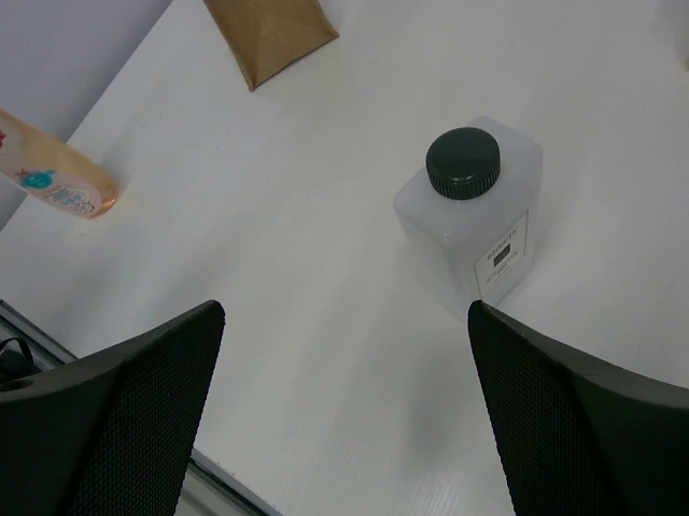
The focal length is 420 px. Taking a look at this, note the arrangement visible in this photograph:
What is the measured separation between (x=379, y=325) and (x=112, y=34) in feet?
2.289

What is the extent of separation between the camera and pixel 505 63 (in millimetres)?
438

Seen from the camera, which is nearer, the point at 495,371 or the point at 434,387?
the point at 495,371

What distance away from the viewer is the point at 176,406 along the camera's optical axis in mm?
112

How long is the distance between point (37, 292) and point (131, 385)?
1.916 ft

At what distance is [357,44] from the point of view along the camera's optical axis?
530 millimetres

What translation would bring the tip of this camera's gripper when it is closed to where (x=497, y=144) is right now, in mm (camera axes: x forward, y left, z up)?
(50, -72, 73)

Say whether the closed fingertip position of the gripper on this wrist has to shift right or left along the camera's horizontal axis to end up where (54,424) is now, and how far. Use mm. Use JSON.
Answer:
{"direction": "left", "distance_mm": 46}

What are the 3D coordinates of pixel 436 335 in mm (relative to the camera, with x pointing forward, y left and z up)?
(348, -72, -61)

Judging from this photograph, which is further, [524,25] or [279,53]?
[279,53]

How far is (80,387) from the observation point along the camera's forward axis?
0.075 metres

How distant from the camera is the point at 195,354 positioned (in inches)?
4.93

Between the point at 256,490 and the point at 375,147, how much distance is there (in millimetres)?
346

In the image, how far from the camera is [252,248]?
0.452 metres

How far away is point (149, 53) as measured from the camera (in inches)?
27.59

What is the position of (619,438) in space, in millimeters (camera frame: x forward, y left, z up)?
(67, -43, -28)

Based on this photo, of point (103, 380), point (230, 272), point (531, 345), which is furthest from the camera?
point (230, 272)

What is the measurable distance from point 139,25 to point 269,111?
40.6cm

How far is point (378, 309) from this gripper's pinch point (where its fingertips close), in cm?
22.9

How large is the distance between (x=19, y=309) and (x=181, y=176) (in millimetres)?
275

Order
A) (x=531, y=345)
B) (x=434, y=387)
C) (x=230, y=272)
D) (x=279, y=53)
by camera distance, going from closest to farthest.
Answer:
(x=531, y=345)
(x=434, y=387)
(x=230, y=272)
(x=279, y=53)

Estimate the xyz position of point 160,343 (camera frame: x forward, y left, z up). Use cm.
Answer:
(10.4, 4.7, -2.0)

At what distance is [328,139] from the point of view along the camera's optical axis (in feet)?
1.571

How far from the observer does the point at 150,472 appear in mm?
98

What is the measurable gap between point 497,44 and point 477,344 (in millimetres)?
424

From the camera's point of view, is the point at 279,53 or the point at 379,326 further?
the point at 279,53

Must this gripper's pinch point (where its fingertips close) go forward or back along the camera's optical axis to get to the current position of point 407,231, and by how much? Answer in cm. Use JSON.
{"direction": "forward", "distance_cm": 9.2}
